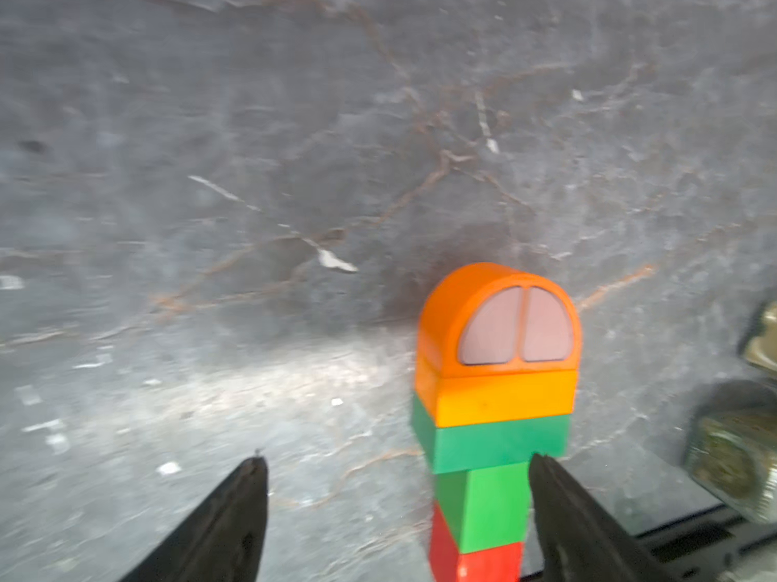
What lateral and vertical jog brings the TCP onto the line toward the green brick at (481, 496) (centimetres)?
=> right: 3.3; down: 5.5
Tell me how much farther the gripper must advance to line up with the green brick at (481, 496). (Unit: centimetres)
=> 3.1
